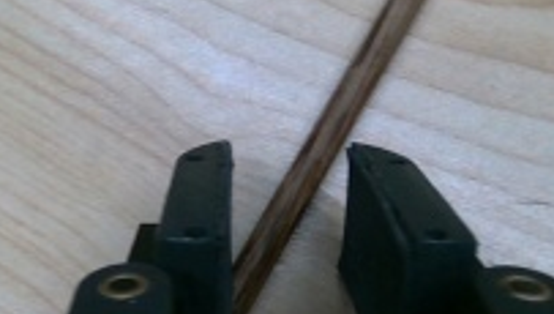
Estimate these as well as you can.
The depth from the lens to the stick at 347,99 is 4.8 in.
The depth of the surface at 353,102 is 4.8 in.
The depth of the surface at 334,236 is 4.5 in.
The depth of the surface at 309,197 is 4.6 in.
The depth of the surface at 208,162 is 3.5 in.
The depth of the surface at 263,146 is 4.7 in.
